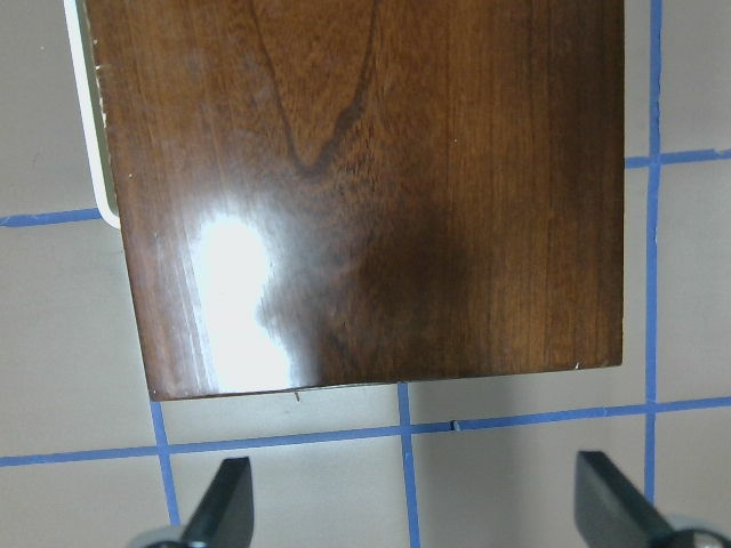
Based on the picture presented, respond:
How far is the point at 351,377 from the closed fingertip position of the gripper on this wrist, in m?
0.130

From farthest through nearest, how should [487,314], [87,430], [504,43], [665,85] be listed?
1. [87,430]
2. [665,85]
3. [487,314]
4. [504,43]

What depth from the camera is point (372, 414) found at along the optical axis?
521 mm

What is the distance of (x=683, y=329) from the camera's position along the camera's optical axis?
50.7 cm

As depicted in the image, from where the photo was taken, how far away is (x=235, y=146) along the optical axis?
266mm

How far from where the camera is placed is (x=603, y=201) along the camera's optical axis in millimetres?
271

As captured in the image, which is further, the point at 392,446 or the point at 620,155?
the point at 392,446

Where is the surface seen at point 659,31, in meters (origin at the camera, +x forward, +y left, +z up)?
(0.458, -0.253, 0.213)

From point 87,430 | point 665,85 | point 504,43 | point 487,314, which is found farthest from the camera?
point 87,430

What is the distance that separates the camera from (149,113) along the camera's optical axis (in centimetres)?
26.2

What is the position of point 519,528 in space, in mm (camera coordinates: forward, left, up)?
(545, -155, -260)

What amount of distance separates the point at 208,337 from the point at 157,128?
11.0 centimetres

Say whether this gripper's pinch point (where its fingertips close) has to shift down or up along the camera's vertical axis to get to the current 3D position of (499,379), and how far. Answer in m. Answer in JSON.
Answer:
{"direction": "down", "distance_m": 0.043}

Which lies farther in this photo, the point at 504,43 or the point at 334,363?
the point at 334,363

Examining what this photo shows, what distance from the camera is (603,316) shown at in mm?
282

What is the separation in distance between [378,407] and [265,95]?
34.3cm

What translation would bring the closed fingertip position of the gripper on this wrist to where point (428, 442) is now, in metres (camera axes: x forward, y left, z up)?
(0.367, -0.048, -0.108)

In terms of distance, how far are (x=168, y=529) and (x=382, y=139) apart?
0.477 metres

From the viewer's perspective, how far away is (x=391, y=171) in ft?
0.881

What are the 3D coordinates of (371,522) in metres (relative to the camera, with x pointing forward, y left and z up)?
(0.542, -0.003, -0.252)

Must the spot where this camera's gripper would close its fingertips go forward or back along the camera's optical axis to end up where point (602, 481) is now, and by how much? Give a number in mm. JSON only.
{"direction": "back", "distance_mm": 33}

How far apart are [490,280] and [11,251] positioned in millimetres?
448

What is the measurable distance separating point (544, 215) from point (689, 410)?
1.230 feet

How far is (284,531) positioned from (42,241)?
369 millimetres

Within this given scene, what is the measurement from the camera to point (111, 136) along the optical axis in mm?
264

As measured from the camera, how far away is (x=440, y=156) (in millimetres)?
267
